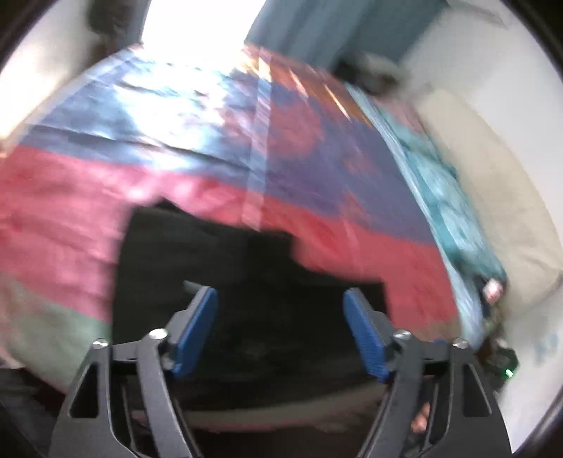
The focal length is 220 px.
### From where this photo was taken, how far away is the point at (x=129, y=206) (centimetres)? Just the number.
25.4

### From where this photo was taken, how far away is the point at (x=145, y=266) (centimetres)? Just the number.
20.4

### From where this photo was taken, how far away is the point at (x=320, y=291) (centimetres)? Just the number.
29.0

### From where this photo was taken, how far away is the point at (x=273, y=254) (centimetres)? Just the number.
28.6

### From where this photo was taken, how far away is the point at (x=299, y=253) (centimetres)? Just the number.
33.5

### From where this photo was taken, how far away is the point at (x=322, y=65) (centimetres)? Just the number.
163.4

